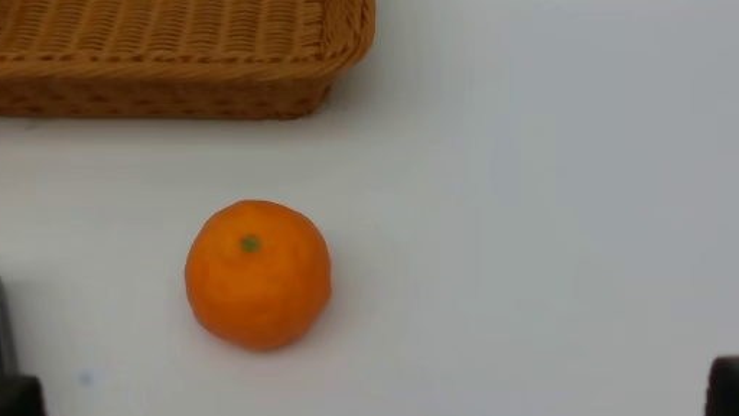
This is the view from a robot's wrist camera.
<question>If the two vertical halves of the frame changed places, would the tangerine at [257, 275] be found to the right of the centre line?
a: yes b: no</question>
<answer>a: yes</answer>
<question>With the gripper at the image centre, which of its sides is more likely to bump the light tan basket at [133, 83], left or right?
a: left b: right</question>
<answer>a: left</answer>
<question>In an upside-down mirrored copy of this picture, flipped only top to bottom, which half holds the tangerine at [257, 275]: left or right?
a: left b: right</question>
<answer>a: left</answer>
